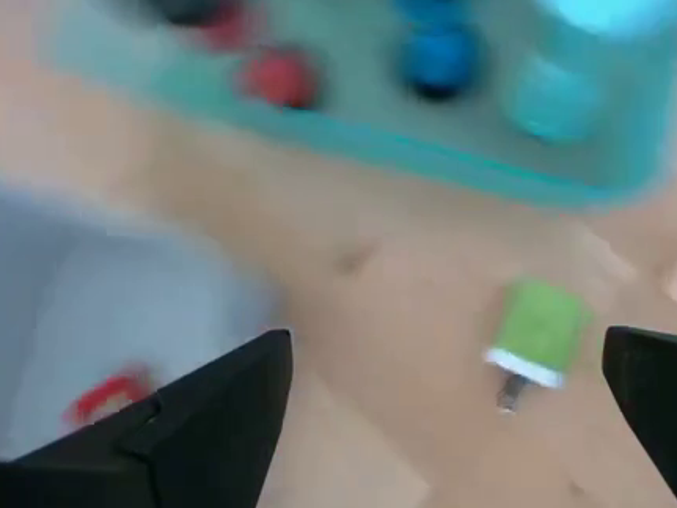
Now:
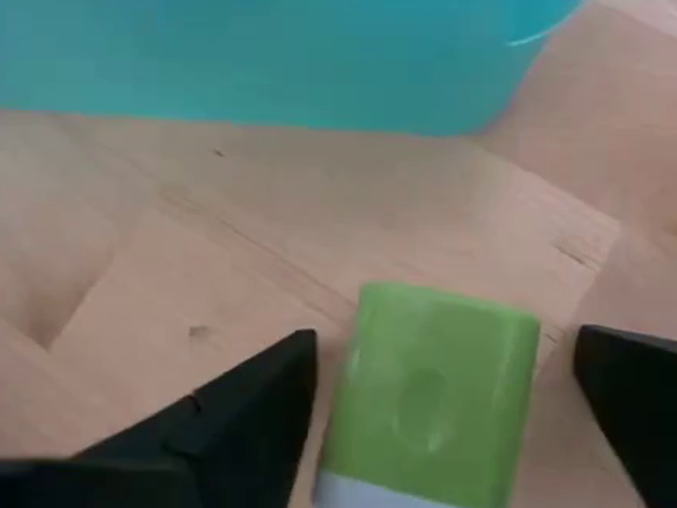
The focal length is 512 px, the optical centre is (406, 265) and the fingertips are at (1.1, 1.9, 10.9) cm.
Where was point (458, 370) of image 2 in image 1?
[553, 322]
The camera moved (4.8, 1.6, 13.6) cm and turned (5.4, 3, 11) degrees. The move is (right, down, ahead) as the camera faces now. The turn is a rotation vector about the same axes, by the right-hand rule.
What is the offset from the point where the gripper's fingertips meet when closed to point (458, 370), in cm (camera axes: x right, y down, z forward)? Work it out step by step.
In image 1: (553, 322)
Lens distortion: small
With the camera's turn undone = (553, 322) rotated by (-5.4, -3, -11) degrees = (539, 343)
Parallax in x = 539 - 458 = 81 px
Pixels from centre = 539 - 406 = 133 px
Depth = (focal length * move right - pixels from centre * move ahead) / parallax = (512 * 4.8 - 133 * 13.6) / 81 = (2457.6 - 1808.8) / 81 = 648.8 / 81 = 8.0 cm
Right of the camera = (x - centre x) * depth / focal length = (458 - 406) * 8.0 / 512 = 0.8 cm
Down from the camera = (y - centre y) * depth / focal length = (370 - 265) * 8.0 / 512 = 1.6 cm
Offset = (right, down, depth) - fingertips = (0.8, 1.6, 8.0) - (1.1, 1.9, 10.9) = (-0.3, -0.3, -2.9) cm
Between the fingers? maybe
